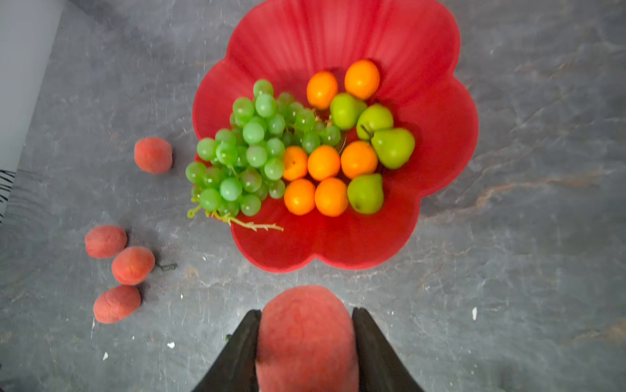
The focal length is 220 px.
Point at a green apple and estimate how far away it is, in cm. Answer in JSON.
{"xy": [377, 117], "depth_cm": 19.0}
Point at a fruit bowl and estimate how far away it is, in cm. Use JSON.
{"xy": [292, 38], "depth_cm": 23.3}
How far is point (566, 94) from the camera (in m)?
0.177
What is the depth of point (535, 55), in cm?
18.7
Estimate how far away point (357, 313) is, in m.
0.088
